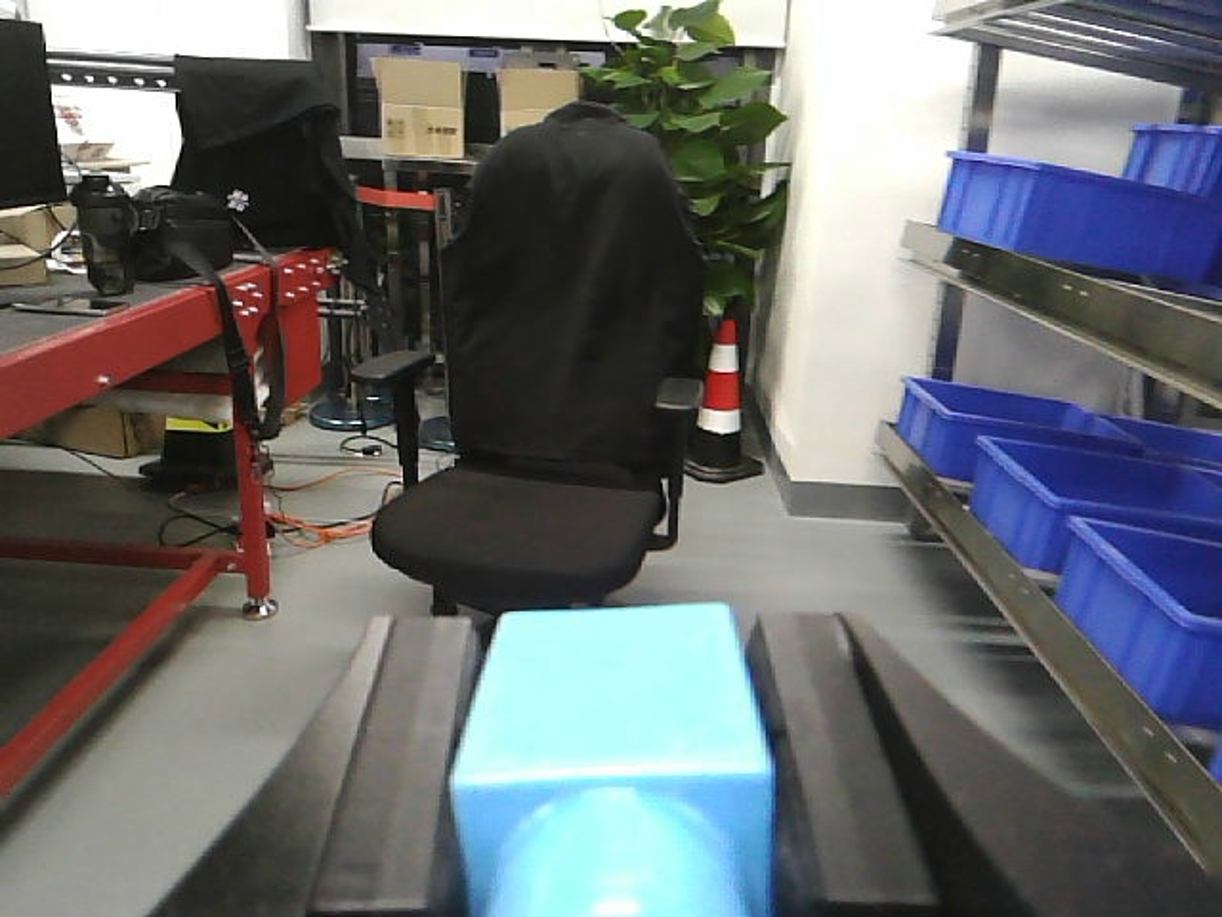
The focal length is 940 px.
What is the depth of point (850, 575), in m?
2.417
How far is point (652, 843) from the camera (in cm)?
7.6
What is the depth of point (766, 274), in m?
3.168
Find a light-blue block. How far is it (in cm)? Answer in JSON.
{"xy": [615, 747], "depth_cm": 8.4}
